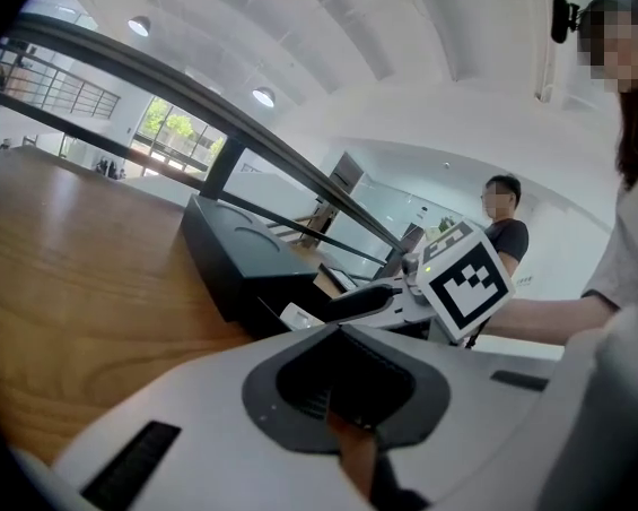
Give the depth of the spot at (424, 331) relative to the camera. [mm]
134 mm

Give me the depth of the spot at (235, 327). [mm]
186 mm

distance camera the spot at (259, 232)
[mm]
305 mm

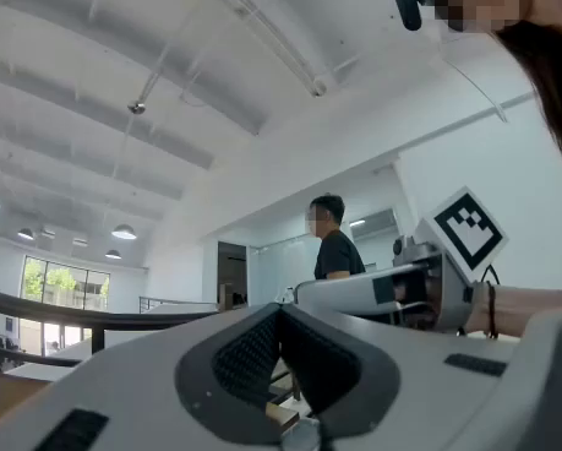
Give the depth of the spot at (430, 282) relative to the camera. [mm]
126 mm

Give me the depth of the spot at (135, 278). [mm]
5297 mm

distance camera the spot at (159, 284)
[mm]
4579 mm

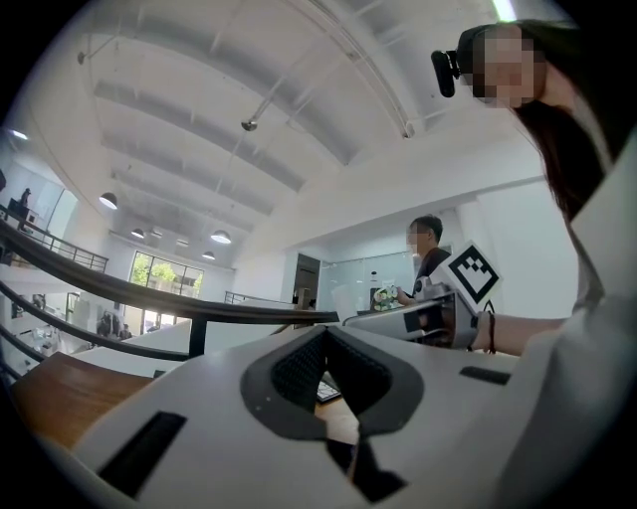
Give the depth of the spot at (405, 212) relative to the camera. [mm]
1662 mm

Give me the depth of the spot at (297, 321). [mm]
770 mm

distance camera the spot at (348, 234)
[mm]
2400 mm

